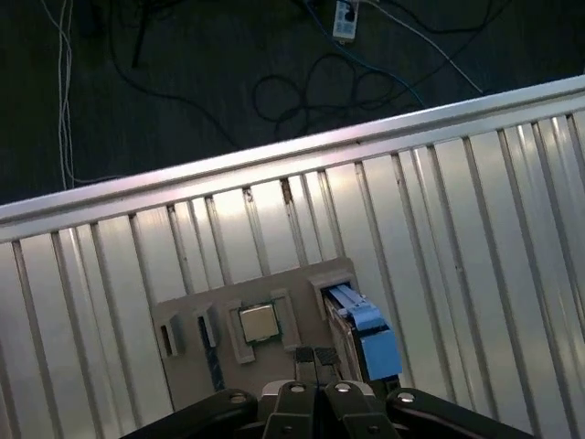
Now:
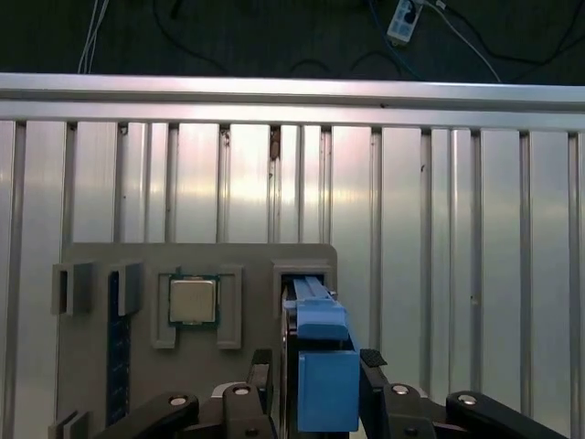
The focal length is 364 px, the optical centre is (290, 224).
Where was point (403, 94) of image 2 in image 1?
[371, 131]
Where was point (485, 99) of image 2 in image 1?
[431, 120]
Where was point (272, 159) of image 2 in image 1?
[287, 203]
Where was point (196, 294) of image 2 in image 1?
[261, 318]
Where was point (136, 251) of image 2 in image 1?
[207, 297]
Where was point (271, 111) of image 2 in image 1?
[277, 167]
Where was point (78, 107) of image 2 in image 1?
[132, 201]
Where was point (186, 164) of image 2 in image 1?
[225, 223]
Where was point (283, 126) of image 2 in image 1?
[289, 177]
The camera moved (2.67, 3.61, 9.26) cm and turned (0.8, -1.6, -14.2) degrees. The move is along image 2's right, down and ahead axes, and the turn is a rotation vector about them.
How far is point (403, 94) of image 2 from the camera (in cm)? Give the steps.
Same point in image 1: (371, 131)
Lens distortion: small
With the camera's turn undone = (371, 131) rotated by (-0.8, 1.6, 14.2) degrees = (401, 160)
Disparity in y = 160 - 94 = 66 px
Pixels from centre = 160 - 224 = -64 px
Depth = (focal length × move down - pixels from centre × move ahead) / disparity = (364 × 3.61 - (-64) × 9.26) / 66 = (1314.04 - (-592.64)) / 66 = 1906.68 / 66 = 28.9 cm
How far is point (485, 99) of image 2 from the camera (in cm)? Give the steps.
Same point in image 1: (431, 120)
Lens distortion: small
With the camera's turn undone = (431, 120) rotated by (-0.8, 1.6, 14.2) degrees = (463, 163)
Disparity in y = 163 - 99 = 64 px
Pixels from centre = 163 - 224 = -61 px
Depth = (focal length × move down - pixels from centre × move ahead) / disparity = (364 × 3.61 - (-61) × 9.26) / 64 = (1314.04 - (-564.86)) / 64 = 1878.9 / 64 = 29.4 cm
